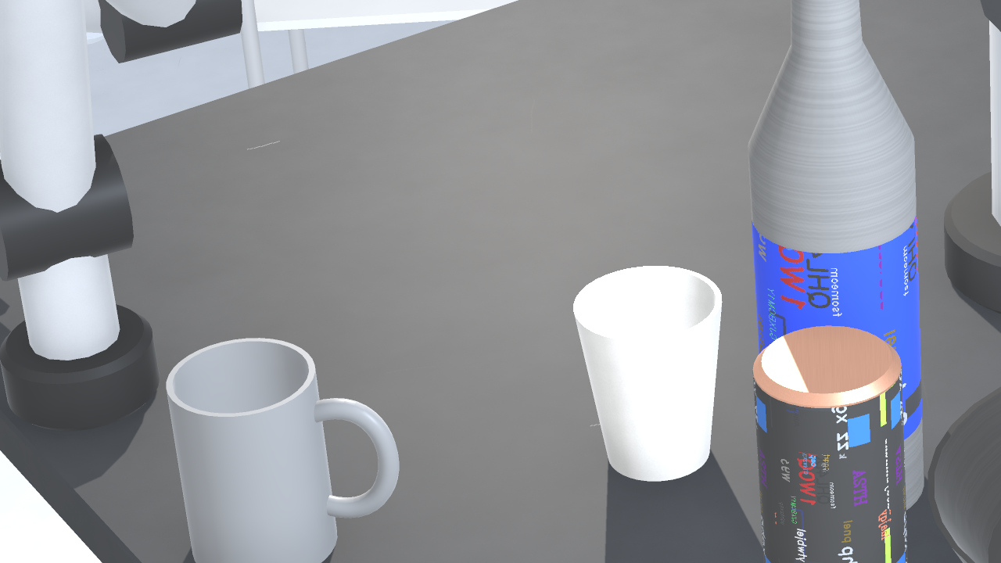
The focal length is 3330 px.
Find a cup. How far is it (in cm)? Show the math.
Location: (652, 367)
Endpoints: (647, 266), (647, 480)
Span in the image = 480 - 266 = 214 px
True span ≈ 10.5 cm
Distance from the camera = focal length × true span / span in the image = 3330 × 10.5 / 214 = 163.4 cm
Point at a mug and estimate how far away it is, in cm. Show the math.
Location: (264, 453)
Endpoints: (179, 466), (391, 433)
Span in the image = √((391 - 179)² + (466 - 433)²) = 215 px
True span ≈ 10.1 cm
Distance from the camera = focal length × true span / span in the image = 3330 × 10.1 / 215 = 156.4 cm
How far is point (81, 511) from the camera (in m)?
1.666
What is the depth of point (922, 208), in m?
1.848
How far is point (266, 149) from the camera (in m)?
1.979
